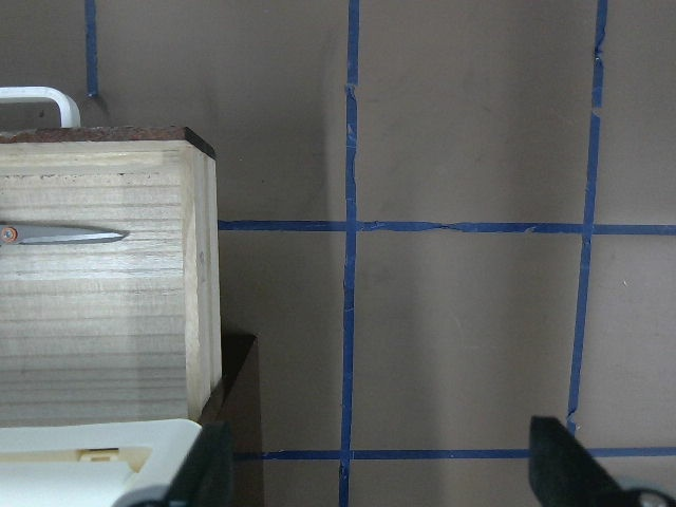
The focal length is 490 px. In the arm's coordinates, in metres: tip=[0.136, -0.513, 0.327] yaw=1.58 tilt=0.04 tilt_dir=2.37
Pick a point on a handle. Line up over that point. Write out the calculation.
Handle: pixel (15, 94)
Spot straight below the gripper: (345, 289)
Offset right in the image ≈ -0.224 m
Offset up in the image ≈ 0.159 m
Image right, in the arm's axes = (cos(yaw), sin(yaw)) = (cos(1.58), sin(1.58)) = (-0.009, 1.000)
Image up, in the arm's axes = (-sin(yaw), cos(yaw)) = (-1.000, -0.009)
Move = offset right × image right + offset up × image up = -0.224 × (-0.009, 1.000) + 0.159 × (-1.000, -0.009) = (-0.157, -0.225) m
New position = tip + move = (0.136, -0.513) + (-0.157, -0.225) = (-0.021, -0.738) m
Length of the move = √((-0.157)² + (-0.225)²) = 0.274 m
Lined up to begin with (within 0.02 m)? 0.274 ≥ 0.02, so no
